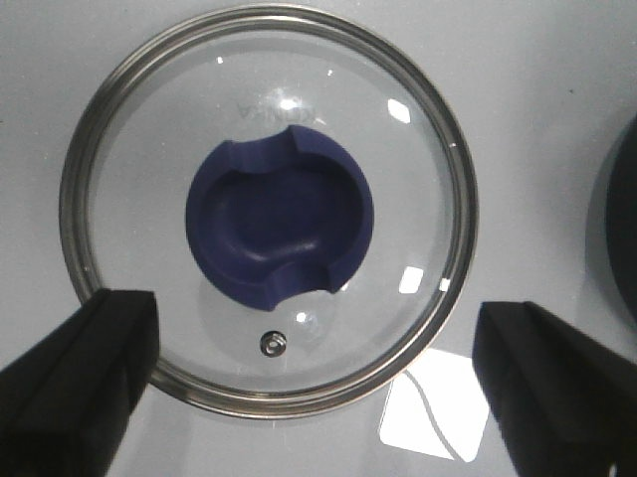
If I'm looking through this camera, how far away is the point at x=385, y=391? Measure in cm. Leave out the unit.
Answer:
22.1
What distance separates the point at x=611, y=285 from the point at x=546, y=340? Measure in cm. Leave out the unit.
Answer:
17.2
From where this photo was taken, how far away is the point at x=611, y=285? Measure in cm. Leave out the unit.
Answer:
22.9
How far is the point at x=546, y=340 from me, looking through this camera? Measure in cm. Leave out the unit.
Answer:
8.6
